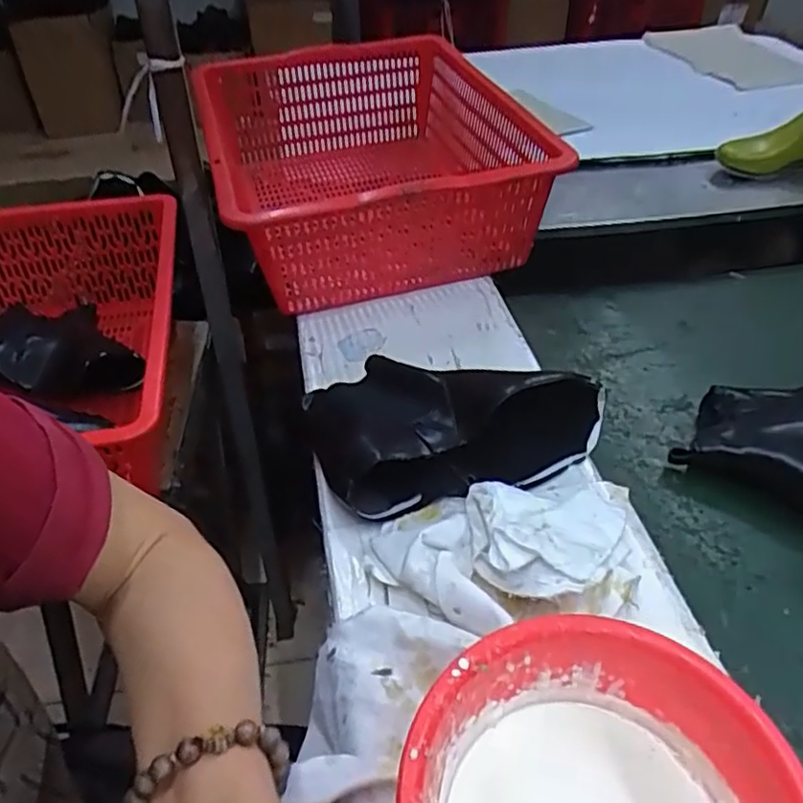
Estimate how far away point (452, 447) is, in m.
0.53
